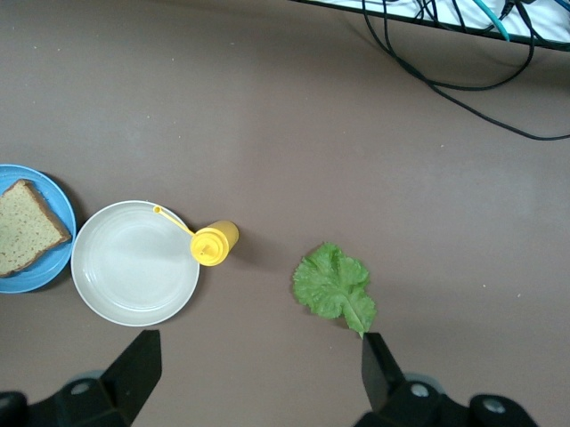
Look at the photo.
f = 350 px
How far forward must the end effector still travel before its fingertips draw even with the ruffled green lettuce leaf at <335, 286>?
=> 39.0 centimetres.
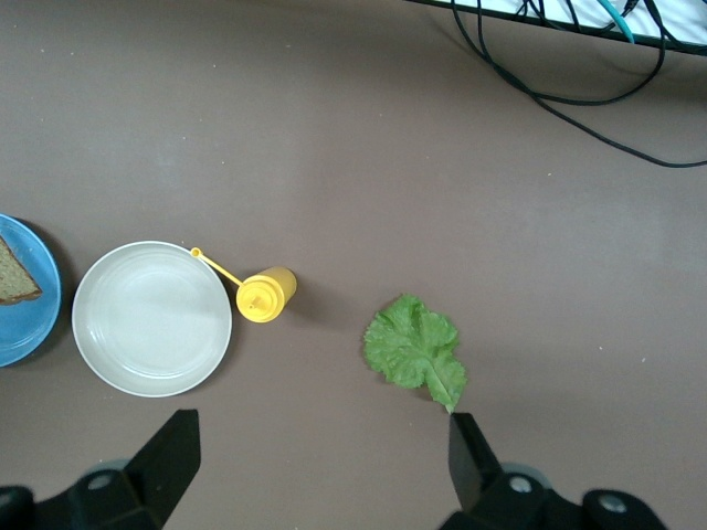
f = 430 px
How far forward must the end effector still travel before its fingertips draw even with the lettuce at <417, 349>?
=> 39.2 centimetres.
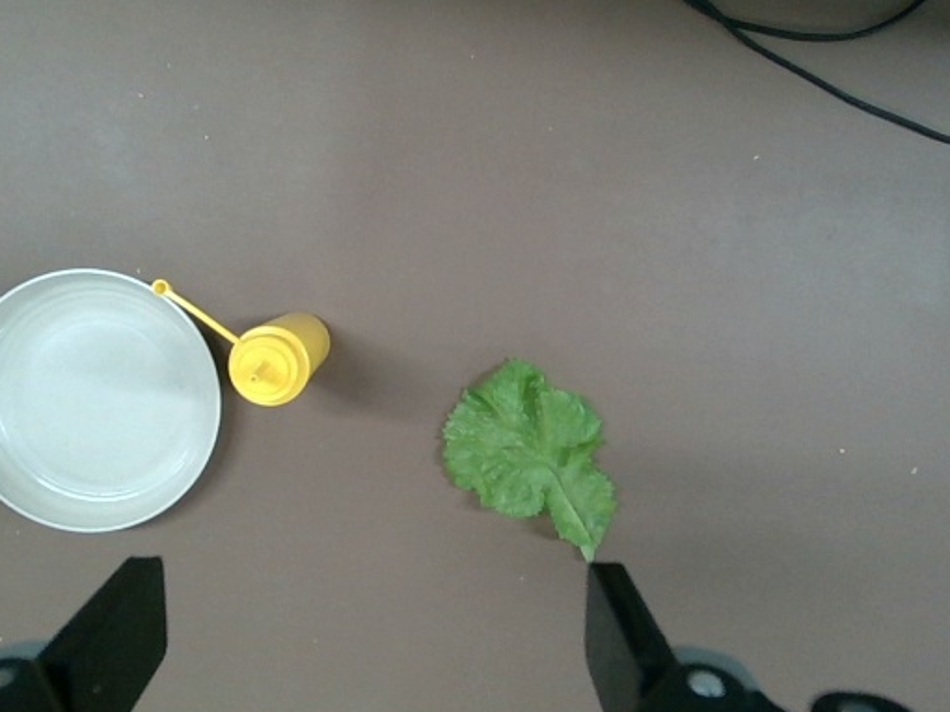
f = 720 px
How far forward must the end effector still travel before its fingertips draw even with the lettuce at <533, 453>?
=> 39.3 centimetres.
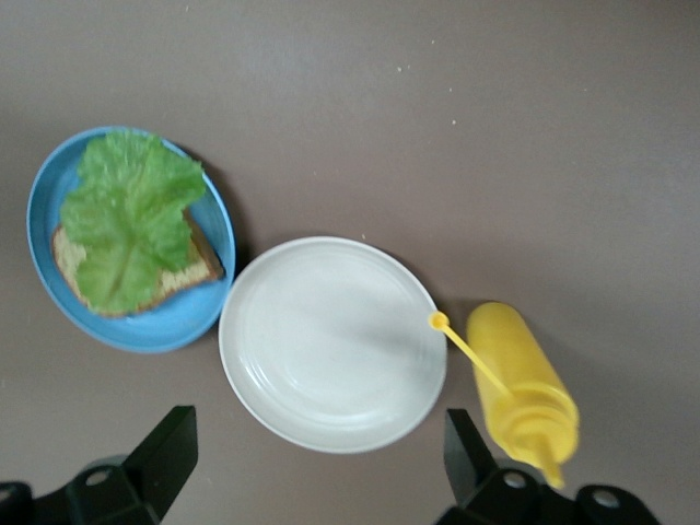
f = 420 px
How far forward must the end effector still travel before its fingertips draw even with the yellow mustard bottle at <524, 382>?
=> 6.5 centimetres.
